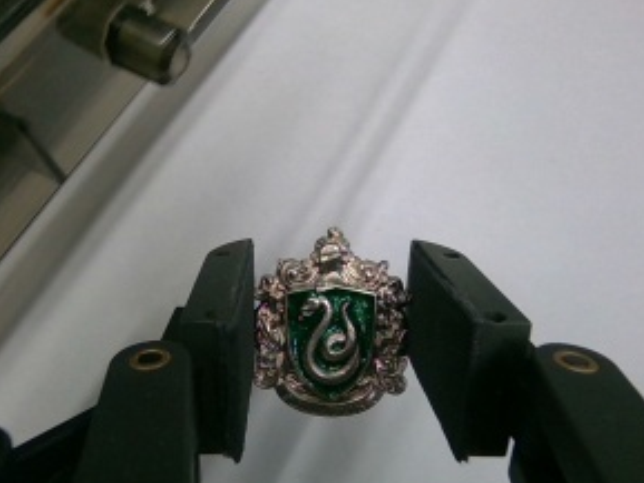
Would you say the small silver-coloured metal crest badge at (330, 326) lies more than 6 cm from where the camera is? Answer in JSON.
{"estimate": true}

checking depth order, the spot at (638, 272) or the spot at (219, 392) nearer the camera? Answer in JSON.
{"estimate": "spot at (219, 392)"}

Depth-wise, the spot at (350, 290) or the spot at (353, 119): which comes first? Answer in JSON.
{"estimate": "spot at (350, 290)"}

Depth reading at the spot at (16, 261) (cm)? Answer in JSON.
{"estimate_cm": 15.1}

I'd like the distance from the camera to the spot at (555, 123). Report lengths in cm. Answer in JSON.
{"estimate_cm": 19.1}

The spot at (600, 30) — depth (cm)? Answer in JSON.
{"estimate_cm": 21.1}

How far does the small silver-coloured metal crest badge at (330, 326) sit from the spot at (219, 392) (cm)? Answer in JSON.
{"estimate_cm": 2.4}

